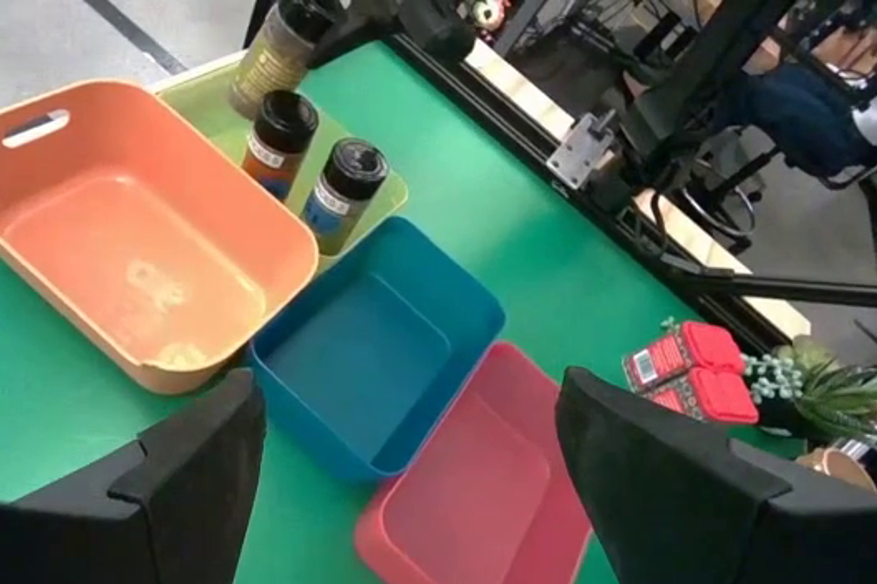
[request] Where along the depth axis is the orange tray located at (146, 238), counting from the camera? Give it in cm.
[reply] Approximately 41.0 centimeters.
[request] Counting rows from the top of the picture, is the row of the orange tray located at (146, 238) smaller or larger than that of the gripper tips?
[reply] Smaller.
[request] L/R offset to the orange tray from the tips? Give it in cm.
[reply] Left by 17.4 centimeters.
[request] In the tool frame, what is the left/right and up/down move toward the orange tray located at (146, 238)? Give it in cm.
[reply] Left by 17.4 centimeters, down by 3.6 centimeters.
